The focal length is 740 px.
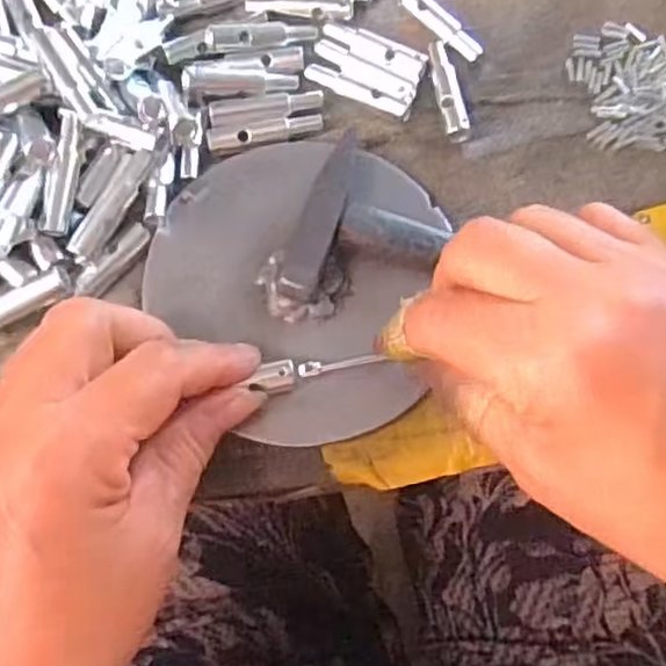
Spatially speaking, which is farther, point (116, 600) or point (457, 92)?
point (457, 92)

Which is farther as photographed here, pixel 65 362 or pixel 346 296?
pixel 346 296

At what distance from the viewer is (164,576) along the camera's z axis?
0.779ft

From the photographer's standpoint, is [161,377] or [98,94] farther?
[98,94]

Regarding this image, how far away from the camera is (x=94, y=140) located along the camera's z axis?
12.63 inches

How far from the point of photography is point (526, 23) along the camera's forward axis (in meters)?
0.344

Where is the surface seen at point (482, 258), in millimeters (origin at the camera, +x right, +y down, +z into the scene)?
(46, -23, 228)

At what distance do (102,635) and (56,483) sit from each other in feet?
0.155

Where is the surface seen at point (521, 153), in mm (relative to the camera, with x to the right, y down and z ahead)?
(83, -80, 324)

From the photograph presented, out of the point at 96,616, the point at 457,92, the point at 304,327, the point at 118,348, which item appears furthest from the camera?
the point at 457,92

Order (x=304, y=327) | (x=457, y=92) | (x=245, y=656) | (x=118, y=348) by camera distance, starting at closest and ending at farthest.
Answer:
(x=118, y=348) → (x=304, y=327) → (x=457, y=92) → (x=245, y=656)

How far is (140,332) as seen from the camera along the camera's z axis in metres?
0.258

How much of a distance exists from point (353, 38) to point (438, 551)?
31.9 cm

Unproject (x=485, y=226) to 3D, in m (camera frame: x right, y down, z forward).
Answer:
(0.048, -0.034, 0.234)

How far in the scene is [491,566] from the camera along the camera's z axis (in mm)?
455

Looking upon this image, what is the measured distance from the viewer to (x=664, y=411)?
0.201m

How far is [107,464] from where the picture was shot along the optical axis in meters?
0.223

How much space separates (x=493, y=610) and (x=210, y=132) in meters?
0.320

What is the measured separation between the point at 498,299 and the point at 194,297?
0.131 metres

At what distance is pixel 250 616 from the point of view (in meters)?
0.424

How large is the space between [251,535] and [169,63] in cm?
26.0

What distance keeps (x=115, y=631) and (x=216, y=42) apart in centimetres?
24.6

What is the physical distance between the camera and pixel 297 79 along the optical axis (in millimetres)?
329
